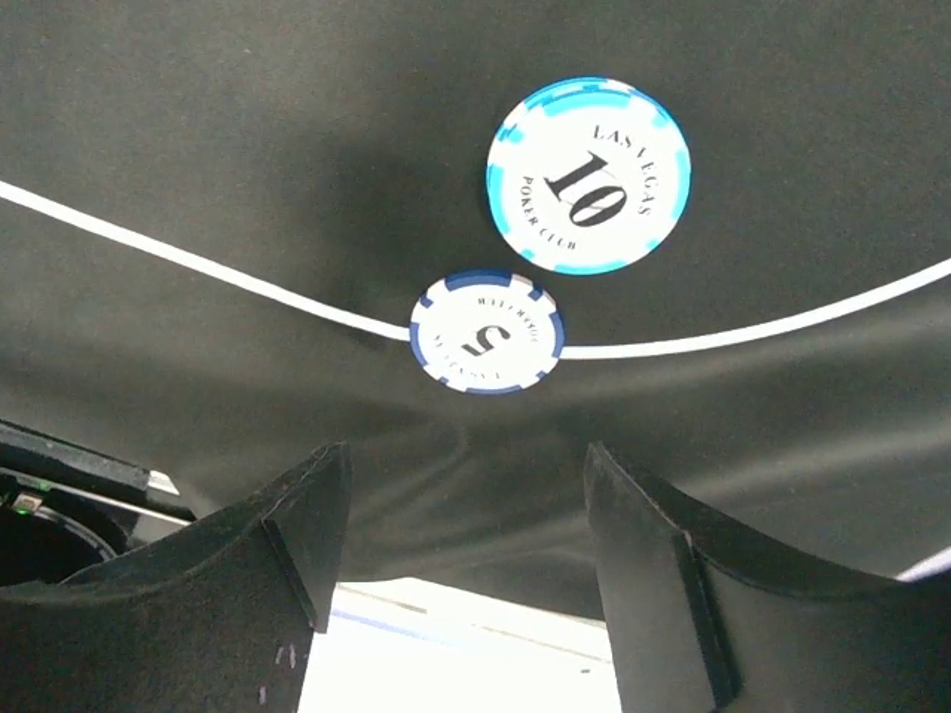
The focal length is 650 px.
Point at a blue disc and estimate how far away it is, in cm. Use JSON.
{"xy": [488, 327], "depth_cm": 16.5}
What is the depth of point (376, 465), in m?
0.197
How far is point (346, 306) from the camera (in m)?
0.167
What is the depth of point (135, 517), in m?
0.241
